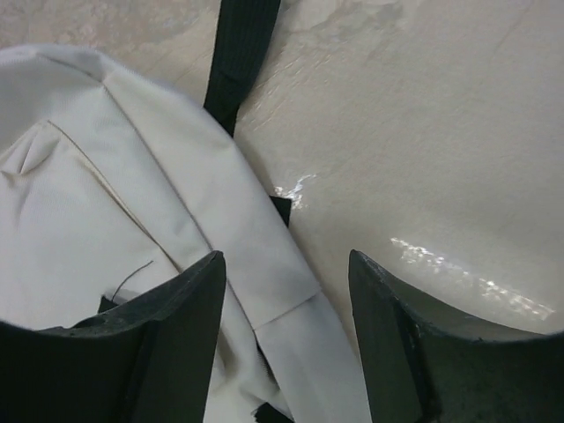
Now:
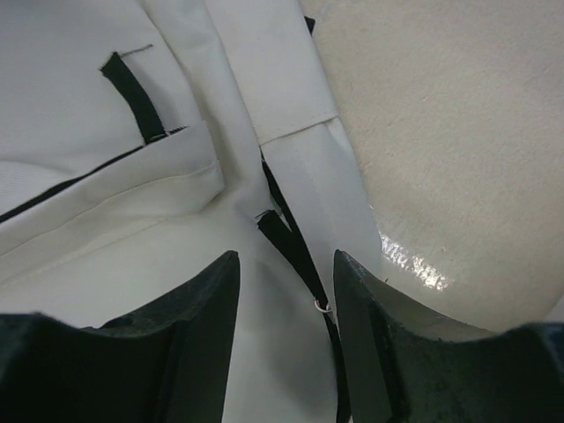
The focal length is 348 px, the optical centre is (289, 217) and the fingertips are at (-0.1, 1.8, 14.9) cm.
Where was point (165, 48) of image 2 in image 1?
[165, 260]
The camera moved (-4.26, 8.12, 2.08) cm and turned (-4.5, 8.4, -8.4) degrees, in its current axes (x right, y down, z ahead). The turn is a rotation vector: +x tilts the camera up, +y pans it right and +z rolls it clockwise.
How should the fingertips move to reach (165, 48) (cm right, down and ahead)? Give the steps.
In image 1: (165, 260)
Lens distortion: small
Without the rotation = (165, 260) rotated by (4.5, -8.4, 8.4) degrees = (101, 211)
Disparity in y = 211 - 48 = 163 px
Pixels from centre = 211 - 217 = -6 px
Depth = (focal length × move down - pixels from centre × move ahead) / disparity = (348 × 8.12 - (-6) × 2.08) / 163 = (2825.76 - (-12.48)) / 163 = 2838.24 / 163 = 17.4 cm
Right of the camera ≈ -6.3 cm
Down from the camera ≈ -8.6 cm
From the fingertips = (right, down, depth) - fingertips = (-6.3, -8.6, 17.4) - (-0.1, 1.8, 14.9) = (-6.2, -10.4, 2.5) cm
Between the fingers? no
